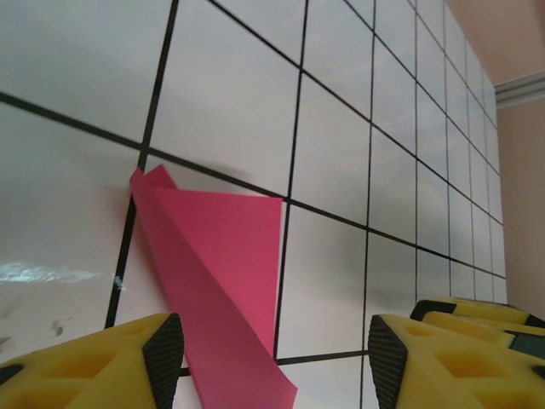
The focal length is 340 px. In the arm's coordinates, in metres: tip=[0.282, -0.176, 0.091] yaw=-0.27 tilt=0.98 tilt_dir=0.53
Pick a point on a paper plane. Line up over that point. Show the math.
Paper plane: pixel (221, 281)
Where the gripper would land: (144, 305)
Gap right in the image ~ 0.028 m
Gap up in the image ~ 0.011 m
Image right, in the arm's axes = (cos(yaw), sin(yaw)) = (cos(-0.27), sin(-0.27)) = (0.964, -0.267)
Image up, in the arm's axes = (-sin(yaw), cos(yaw)) = (0.267, 0.964)
Move = gap right * image right + gap up * image up = 0.028 * (0.964, -0.267) + 0.011 * (0.267, 0.964) = (0.030, 0.003) m
Target = tip + move = (0.282, -0.176) + (0.030, 0.003) = (0.312, -0.173) m
Length of the move = sqrt(0.030**2 + 0.003**2) = 0.030 m
Lined up to begin with (within 0.02 m)? 0.030 >= 0.02, so no
